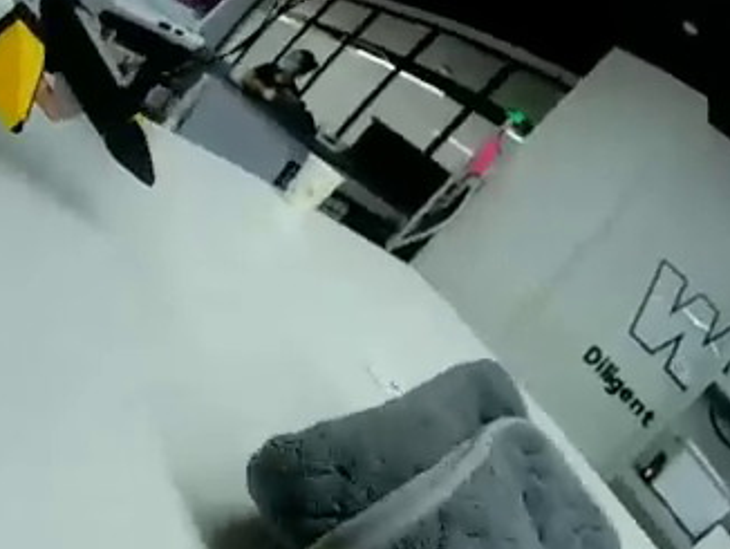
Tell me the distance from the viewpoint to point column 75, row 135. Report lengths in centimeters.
38.2
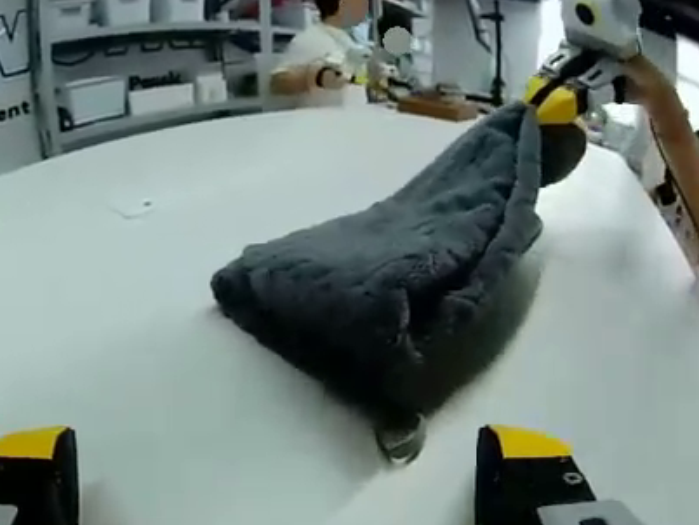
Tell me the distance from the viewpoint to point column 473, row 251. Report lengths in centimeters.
18.0
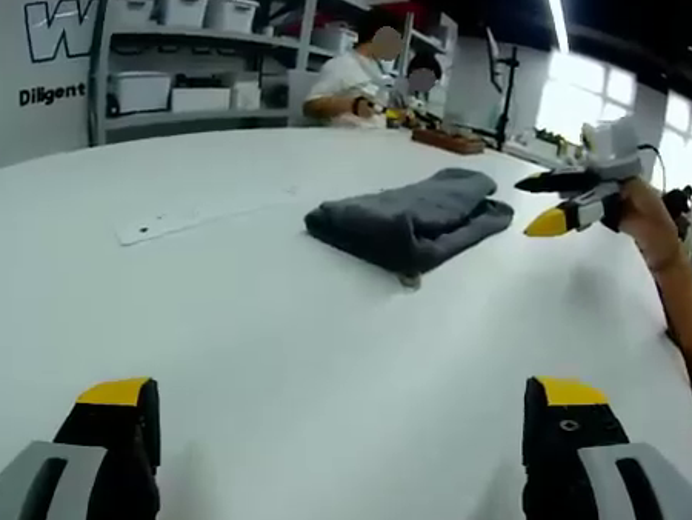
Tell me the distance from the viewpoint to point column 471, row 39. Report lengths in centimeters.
430.2
